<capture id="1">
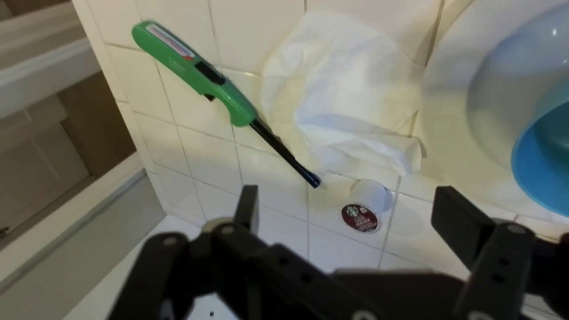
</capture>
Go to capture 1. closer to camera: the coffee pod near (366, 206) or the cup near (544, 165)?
The cup
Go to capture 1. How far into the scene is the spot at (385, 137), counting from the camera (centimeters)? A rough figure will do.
31 centimetres
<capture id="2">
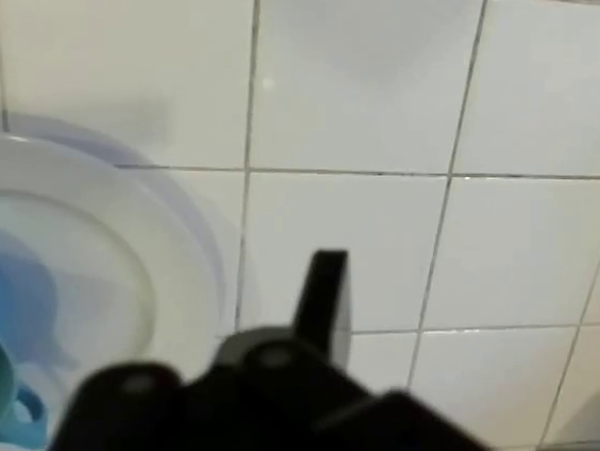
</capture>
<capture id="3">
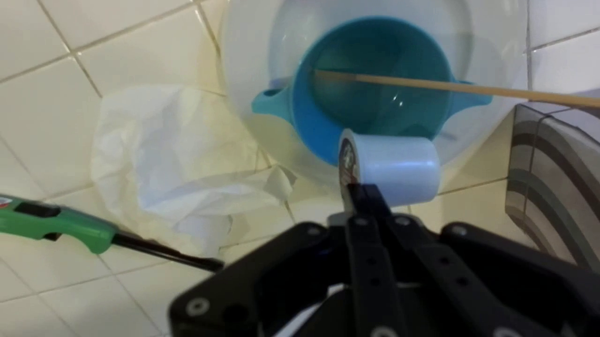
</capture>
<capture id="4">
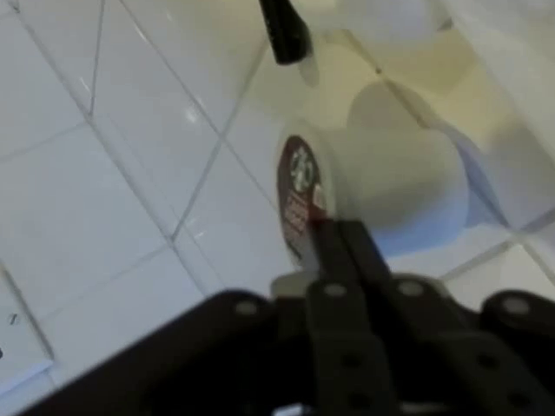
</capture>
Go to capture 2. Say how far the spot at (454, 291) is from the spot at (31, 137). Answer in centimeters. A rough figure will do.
25 centimetres
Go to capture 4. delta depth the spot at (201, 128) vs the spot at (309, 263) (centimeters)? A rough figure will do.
16 centimetres
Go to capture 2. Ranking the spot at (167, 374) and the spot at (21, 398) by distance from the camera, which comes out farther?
The spot at (21, 398)
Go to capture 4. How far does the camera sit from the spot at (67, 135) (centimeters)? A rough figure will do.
44 centimetres
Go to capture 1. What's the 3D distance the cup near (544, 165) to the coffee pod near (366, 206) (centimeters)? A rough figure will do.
15 centimetres
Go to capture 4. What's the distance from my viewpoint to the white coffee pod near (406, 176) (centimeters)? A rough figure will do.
18 centimetres
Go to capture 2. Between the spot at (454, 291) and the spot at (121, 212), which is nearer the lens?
The spot at (121, 212)
